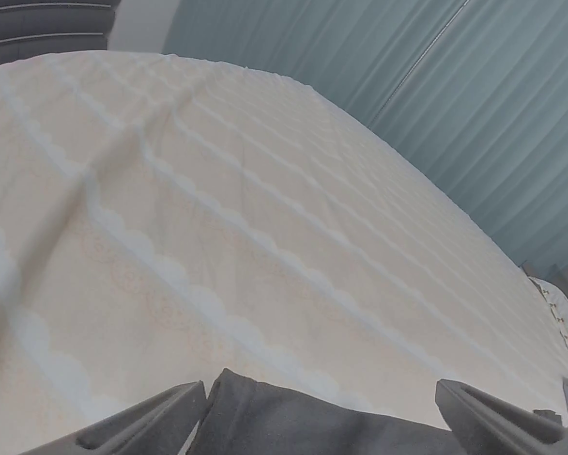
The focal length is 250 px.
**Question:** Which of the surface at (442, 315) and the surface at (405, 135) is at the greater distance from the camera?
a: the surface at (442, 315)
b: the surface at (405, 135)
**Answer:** b

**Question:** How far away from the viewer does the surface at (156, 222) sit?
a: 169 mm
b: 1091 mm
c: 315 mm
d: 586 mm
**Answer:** a

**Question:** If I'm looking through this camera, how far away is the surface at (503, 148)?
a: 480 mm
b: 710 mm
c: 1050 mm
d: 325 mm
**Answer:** c

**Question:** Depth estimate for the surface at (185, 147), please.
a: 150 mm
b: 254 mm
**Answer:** b

